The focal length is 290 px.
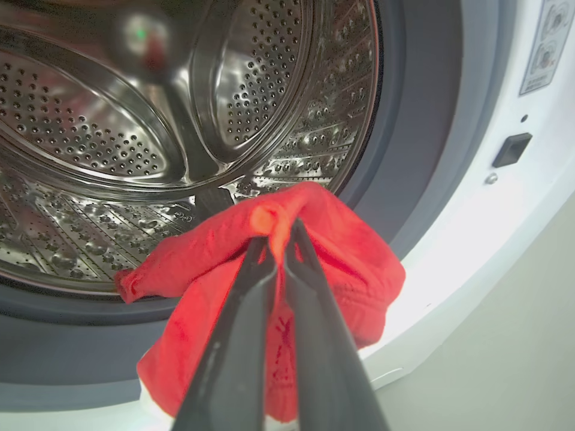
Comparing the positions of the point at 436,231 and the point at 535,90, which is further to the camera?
the point at 436,231

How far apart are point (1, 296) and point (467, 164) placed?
0.981ft

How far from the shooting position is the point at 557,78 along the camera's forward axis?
0.150 meters

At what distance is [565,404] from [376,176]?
63.1 centimetres

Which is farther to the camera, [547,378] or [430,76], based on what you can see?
[547,378]

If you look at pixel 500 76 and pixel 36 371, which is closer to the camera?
pixel 500 76

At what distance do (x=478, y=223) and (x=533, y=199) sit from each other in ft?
0.163

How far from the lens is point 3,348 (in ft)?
0.545

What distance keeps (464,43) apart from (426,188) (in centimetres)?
9.0

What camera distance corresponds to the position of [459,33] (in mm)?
137

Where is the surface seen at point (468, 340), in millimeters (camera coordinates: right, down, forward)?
(368, 255, 601)

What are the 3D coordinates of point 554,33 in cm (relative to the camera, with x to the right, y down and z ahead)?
(12.5, -8.5, 13.0)

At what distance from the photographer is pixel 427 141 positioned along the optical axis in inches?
7.39

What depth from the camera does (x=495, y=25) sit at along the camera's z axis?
4.52 inches

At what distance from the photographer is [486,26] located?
0.382 ft

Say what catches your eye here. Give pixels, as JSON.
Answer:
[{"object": "shiny drum", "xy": [84, 119]}]

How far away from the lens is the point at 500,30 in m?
0.119

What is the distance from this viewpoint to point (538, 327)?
0.623m
